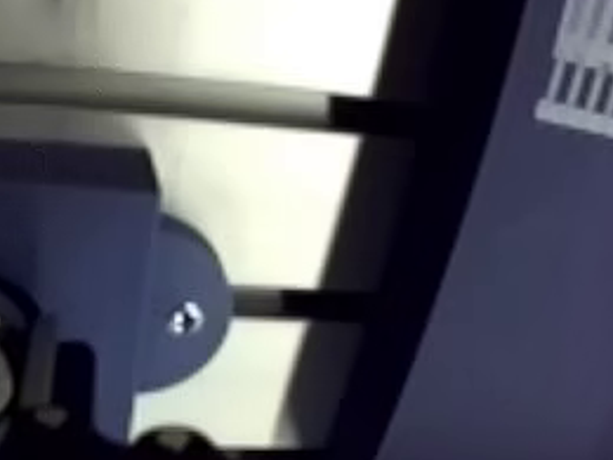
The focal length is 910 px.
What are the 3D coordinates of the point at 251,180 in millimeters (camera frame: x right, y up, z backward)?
(-13, 11, -208)

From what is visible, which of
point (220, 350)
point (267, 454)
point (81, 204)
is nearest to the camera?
point (81, 204)

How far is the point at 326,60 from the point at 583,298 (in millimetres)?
100

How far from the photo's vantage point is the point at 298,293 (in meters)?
0.232

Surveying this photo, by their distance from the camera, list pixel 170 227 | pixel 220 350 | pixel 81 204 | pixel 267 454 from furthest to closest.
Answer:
pixel 267 454, pixel 220 350, pixel 170 227, pixel 81 204

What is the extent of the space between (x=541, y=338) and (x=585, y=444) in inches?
1.89

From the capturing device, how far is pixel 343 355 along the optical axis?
235mm

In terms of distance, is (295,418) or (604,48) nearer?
(604,48)

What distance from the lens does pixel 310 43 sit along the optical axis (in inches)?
7.72

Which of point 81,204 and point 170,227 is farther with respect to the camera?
point 170,227

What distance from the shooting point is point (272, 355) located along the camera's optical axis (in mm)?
230

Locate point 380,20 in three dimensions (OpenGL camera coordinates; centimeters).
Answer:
(1.7, 4.6, -19.8)

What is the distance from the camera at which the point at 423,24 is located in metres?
0.201

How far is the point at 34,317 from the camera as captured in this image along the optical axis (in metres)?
0.176

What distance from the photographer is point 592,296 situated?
0.788 feet

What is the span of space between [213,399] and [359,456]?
0.135 feet

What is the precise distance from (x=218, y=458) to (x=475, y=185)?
0.088 metres

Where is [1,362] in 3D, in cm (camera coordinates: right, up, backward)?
(-5.8, -2.5, -16.4)

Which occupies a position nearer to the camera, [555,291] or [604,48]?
[604,48]

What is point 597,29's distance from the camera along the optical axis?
205 millimetres

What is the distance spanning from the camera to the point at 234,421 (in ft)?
0.773

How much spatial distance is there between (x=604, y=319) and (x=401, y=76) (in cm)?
9.5

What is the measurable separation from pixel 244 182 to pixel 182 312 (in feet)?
0.109
